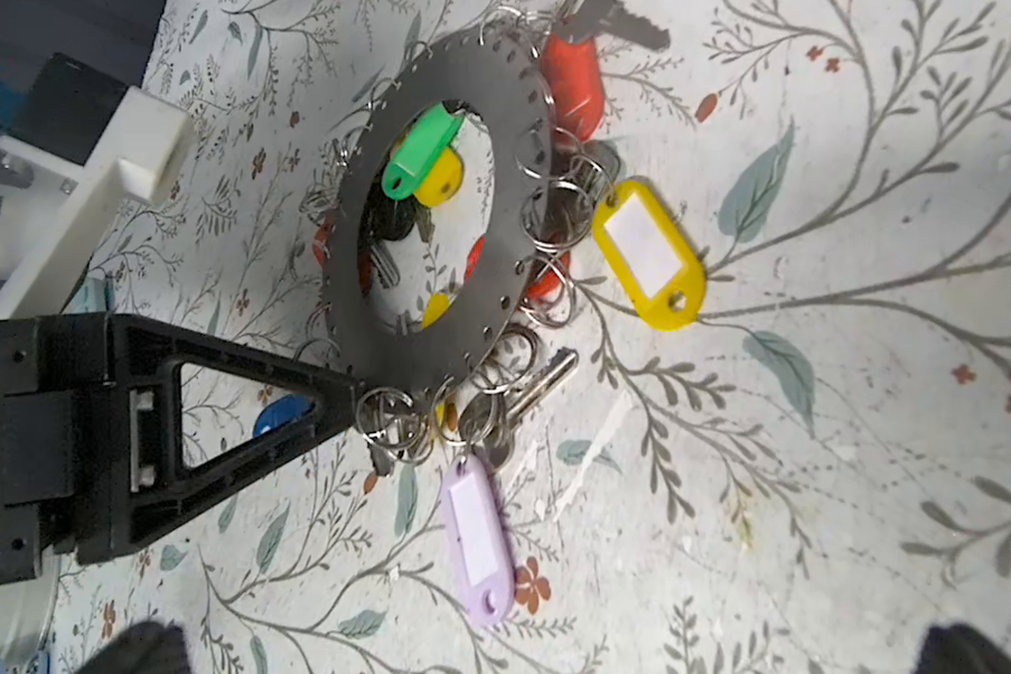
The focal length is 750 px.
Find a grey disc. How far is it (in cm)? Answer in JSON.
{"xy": [468, 71], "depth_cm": 29.9}
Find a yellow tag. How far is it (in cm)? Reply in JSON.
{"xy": [654, 262], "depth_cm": 21.1}
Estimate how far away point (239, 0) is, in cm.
52.9
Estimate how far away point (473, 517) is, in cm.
23.7
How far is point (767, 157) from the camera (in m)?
0.198
